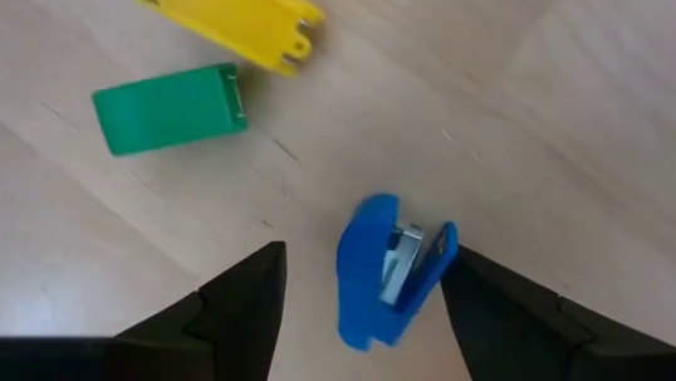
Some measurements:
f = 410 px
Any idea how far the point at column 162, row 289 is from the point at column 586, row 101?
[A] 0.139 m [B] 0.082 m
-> A
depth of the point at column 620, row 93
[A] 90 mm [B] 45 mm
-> A
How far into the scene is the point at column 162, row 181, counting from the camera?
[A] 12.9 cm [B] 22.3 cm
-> A
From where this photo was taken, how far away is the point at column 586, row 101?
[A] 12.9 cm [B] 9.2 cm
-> B
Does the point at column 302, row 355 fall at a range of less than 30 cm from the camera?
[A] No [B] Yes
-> B
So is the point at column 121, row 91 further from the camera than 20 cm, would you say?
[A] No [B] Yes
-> A
